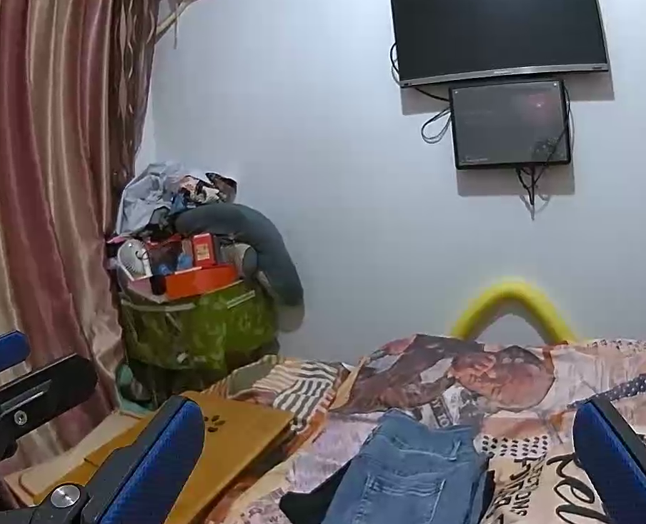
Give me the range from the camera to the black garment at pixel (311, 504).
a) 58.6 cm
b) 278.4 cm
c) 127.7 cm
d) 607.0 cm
a
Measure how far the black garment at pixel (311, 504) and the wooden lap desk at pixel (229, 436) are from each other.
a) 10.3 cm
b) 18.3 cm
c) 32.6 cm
c
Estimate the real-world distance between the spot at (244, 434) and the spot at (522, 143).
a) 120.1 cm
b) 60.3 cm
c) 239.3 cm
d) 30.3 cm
a
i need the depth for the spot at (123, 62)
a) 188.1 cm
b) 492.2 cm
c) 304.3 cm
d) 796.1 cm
a
